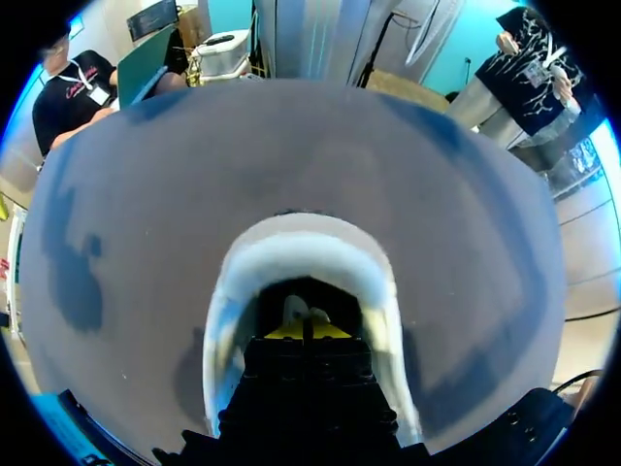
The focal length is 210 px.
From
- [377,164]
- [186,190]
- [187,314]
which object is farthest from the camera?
[377,164]

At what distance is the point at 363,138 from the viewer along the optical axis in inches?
8.09

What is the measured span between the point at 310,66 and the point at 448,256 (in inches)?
21.61

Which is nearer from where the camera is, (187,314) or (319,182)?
(187,314)

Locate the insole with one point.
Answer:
[306, 311]

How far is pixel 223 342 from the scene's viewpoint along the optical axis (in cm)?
6.9

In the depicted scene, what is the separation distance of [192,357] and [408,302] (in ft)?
0.64

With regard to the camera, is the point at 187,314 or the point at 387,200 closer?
the point at 187,314

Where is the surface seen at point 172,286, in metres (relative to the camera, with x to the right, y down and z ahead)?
(-0.119, 0.043, 0.147)

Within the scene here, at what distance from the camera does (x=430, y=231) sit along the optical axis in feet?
0.60

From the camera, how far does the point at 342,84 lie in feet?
0.77

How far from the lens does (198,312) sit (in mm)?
144

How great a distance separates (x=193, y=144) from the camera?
187 millimetres

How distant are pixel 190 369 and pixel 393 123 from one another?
1.142 ft

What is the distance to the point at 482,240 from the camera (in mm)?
187

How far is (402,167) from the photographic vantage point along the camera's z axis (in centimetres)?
20.0

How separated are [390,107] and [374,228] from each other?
0.630 feet

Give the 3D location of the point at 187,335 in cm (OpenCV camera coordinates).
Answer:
(-10.3, 8.3, 13.7)
